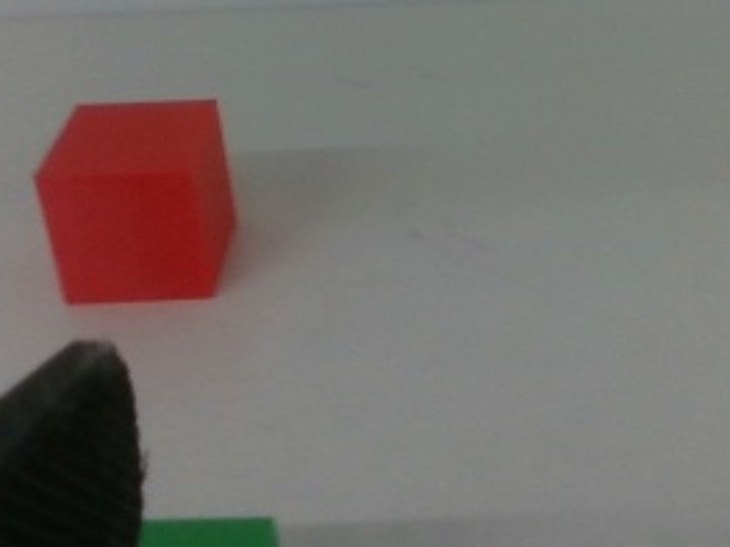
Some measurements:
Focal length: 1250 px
how wide the red cube is? Tell me briefly. roughly 2.5 inches
What's the depth of the red cube in this frame? Tell me briefly. Close to 16.2 inches.
